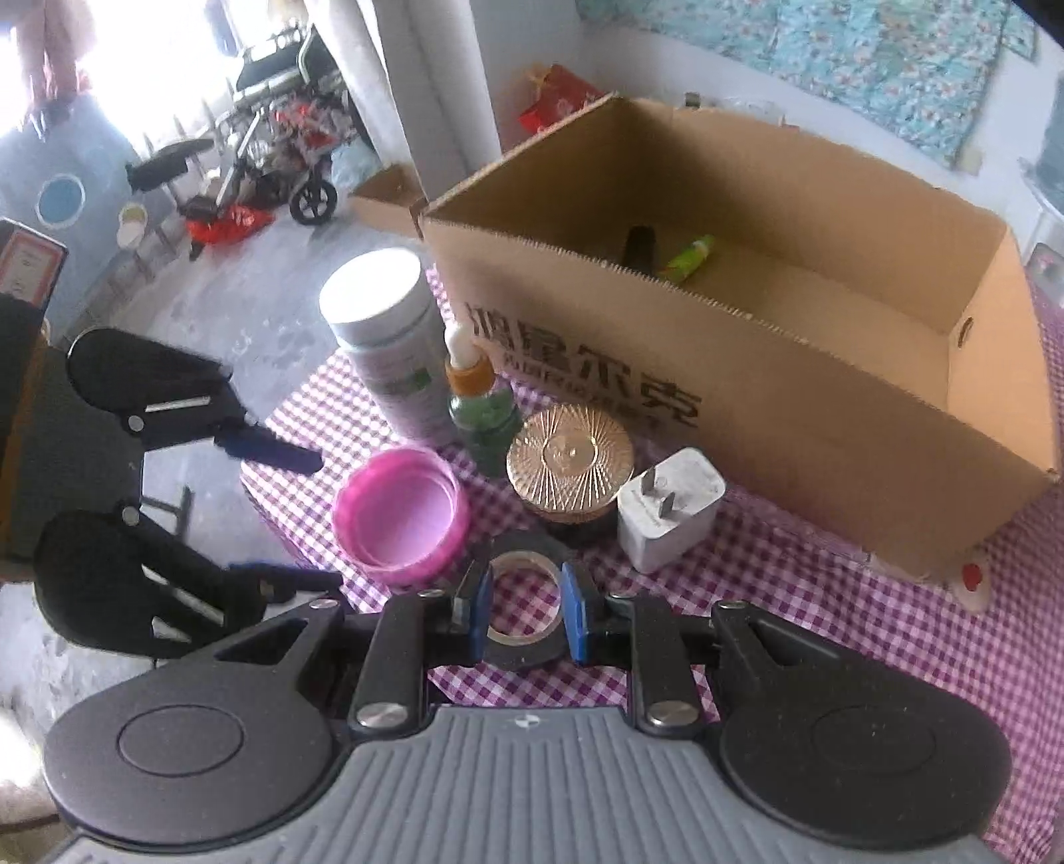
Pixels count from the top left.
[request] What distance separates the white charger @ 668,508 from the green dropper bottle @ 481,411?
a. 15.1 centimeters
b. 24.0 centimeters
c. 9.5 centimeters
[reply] c
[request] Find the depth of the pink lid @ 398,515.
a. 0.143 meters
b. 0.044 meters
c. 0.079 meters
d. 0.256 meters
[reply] d
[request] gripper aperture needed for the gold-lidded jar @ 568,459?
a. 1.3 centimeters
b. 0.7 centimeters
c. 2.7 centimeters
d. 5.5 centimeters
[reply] d
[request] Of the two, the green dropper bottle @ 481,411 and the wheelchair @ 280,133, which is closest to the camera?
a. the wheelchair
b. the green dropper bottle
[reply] b
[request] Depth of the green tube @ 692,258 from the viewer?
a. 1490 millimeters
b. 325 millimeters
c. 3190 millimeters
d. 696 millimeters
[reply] b
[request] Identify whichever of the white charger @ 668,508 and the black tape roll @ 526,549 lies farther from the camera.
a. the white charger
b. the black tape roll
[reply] b
